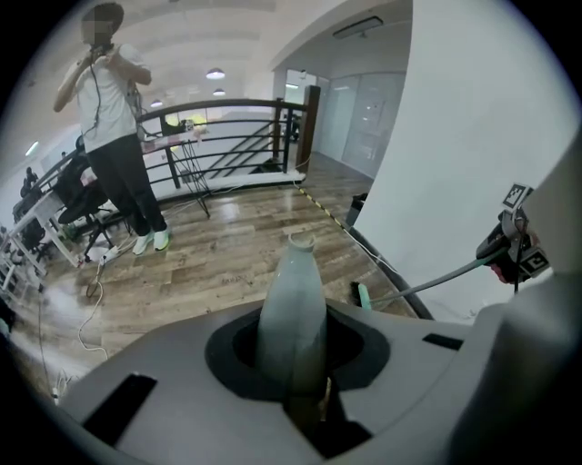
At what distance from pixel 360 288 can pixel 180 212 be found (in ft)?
5.421

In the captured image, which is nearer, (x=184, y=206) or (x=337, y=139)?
(x=184, y=206)

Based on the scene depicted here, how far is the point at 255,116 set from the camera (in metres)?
2.111

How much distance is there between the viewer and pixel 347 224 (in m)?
1.290

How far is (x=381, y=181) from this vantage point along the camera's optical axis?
0.806 metres

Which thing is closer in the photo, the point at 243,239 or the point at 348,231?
the point at 243,239

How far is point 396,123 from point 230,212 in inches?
57.62

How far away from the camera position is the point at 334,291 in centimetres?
77.9

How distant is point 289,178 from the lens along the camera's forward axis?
178.3 cm

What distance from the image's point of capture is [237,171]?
265.7cm

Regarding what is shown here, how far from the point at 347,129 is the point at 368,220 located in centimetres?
321.8

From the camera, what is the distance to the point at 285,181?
5.760ft

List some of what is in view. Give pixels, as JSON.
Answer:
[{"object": "grey dustpan handle", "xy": [293, 300]}, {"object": "person", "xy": [118, 136]}]

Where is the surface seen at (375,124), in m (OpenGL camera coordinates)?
(1.716, 2.245, -2.200)

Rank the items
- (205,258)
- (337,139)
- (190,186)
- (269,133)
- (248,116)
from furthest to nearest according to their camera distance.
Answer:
(337,139), (269,133), (248,116), (190,186), (205,258)

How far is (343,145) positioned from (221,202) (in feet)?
11.062

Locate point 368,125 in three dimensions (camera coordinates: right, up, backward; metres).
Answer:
(1.643, 2.312, -2.335)

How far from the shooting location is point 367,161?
104.30 inches
